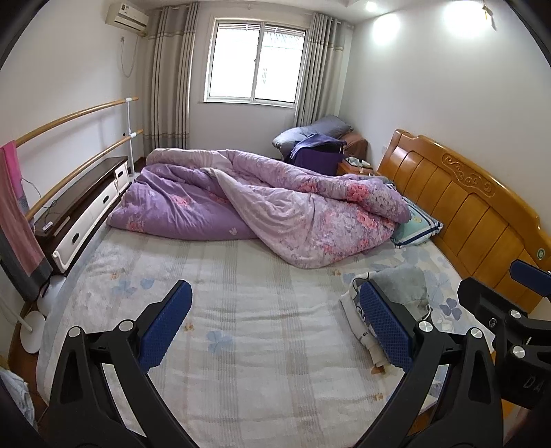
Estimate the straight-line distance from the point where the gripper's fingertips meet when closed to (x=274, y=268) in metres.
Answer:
0.752

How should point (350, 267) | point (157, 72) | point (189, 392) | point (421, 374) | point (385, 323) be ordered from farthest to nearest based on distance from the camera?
1. point (157, 72)
2. point (350, 267)
3. point (189, 392)
4. point (385, 323)
5. point (421, 374)

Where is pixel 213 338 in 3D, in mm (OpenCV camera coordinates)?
(-190, 364, 567)

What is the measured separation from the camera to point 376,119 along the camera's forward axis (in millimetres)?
2044

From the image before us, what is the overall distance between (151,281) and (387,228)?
3.698 feet

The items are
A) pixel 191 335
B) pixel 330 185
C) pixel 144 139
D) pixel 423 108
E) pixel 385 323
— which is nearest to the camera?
pixel 385 323

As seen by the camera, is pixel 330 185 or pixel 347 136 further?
pixel 347 136

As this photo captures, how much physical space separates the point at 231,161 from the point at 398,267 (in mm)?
1240

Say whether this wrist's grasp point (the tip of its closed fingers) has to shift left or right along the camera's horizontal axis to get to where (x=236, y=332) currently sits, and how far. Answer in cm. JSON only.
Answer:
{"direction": "left", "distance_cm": 12.1}

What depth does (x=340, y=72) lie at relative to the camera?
2.584 m

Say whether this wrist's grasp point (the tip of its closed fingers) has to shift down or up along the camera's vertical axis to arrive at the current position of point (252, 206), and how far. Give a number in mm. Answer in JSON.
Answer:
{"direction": "up", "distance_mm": 105}

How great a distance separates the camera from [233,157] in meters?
1.434

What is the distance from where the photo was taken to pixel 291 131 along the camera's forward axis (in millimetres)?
2705

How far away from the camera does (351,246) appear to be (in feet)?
2.985

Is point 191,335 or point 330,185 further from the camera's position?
point 330,185

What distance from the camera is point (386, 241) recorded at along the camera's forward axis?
3.662ft

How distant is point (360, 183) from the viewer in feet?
3.399

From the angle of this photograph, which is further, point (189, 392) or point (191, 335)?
point (191, 335)

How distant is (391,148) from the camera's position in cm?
169.1

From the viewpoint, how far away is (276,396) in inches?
17.29

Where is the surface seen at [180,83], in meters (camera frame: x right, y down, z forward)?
(-1.311, -1.916, 2.282)

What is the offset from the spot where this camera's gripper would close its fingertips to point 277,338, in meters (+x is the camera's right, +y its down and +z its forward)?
(0.008, 0.339, 0.473)

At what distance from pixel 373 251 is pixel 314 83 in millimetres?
2686

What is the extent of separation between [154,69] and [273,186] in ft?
8.722

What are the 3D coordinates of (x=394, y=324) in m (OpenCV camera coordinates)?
(0.050, 0.043, 0.071)

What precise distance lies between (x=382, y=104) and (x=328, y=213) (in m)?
1.814

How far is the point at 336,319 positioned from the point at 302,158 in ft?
6.065
